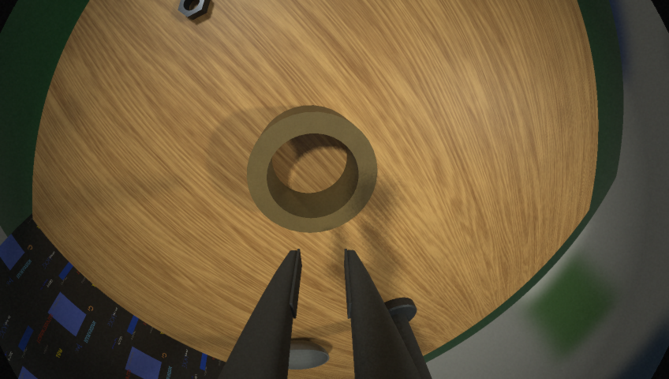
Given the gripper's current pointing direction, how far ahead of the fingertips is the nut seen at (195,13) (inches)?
It's 4.1 in.
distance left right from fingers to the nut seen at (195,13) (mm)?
Looks like 113 mm left.
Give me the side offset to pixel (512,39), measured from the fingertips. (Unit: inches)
About 9.5 in right.
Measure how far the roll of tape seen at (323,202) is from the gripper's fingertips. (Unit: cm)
Distance is 10.9 cm.
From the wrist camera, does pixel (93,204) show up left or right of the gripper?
Pretty sure it's left.
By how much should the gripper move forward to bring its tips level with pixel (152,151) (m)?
0.104 m more.
